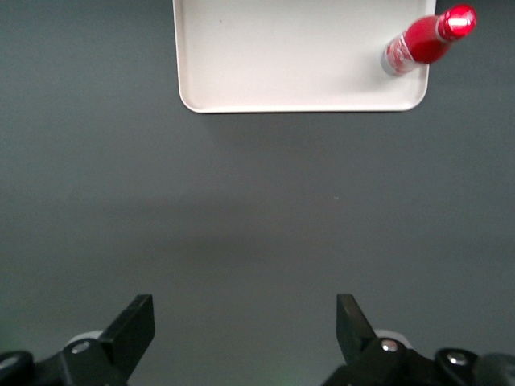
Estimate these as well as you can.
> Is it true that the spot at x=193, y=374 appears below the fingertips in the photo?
Yes
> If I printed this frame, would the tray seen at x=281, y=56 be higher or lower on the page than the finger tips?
Higher
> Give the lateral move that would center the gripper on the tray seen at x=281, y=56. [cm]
3.8 centimetres to the right
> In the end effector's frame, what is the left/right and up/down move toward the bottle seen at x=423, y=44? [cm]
18.7 centimetres to the right and 19.2 centimetres up
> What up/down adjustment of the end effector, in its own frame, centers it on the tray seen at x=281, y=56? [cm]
22.1 centimetres up
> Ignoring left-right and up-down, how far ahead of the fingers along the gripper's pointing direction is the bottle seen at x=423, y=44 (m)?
Approx. 0.210 metres
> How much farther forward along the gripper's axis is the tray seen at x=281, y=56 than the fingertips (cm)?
Approx. 35.0 centimetres
